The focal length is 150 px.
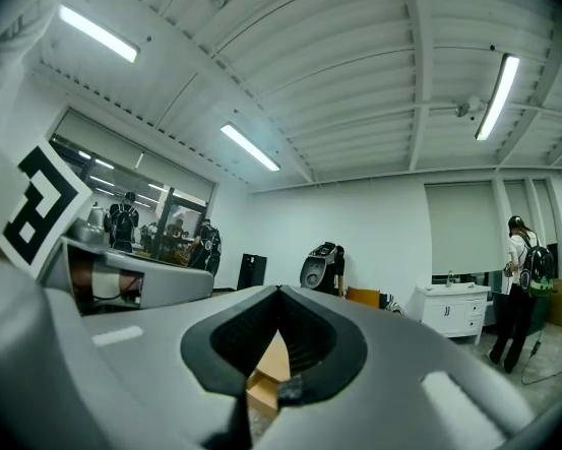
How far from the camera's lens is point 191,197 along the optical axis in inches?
121.77

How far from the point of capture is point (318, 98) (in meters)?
1.36

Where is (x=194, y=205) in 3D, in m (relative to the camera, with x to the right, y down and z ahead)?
(-1.937, -0.412, 3.163)

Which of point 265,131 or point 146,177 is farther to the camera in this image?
point 146,177

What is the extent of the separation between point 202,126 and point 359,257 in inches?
130.69

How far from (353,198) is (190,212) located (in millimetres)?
3364

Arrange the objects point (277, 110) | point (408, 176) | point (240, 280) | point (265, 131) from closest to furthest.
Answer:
point (277, 110)
point (265, 131)
point (408, 176)
point (240, 280)

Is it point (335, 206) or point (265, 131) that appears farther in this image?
point (335, 206)

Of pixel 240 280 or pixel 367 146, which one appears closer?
pixel 367 146

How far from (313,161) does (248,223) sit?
7.437ft

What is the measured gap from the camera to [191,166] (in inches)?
109.32

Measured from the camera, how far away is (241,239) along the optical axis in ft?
12.98

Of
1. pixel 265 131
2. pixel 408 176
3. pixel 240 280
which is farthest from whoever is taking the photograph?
pixel 240 280

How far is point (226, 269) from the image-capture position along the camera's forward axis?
140.90 inches

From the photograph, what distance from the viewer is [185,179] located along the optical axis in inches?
114.64

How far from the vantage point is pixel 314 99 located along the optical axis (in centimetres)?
139.1

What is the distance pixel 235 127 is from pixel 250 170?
1734 mm

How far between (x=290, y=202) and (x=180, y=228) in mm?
2466

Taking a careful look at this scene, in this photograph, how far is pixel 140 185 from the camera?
7.309 ft

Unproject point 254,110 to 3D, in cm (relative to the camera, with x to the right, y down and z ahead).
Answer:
(-32.0, -138.3, 155.9)

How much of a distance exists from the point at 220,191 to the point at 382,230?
11.208 ft

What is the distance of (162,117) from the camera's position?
174.0 centimetres

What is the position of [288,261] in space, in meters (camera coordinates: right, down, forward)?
(0.145, 0.748, 3.111)
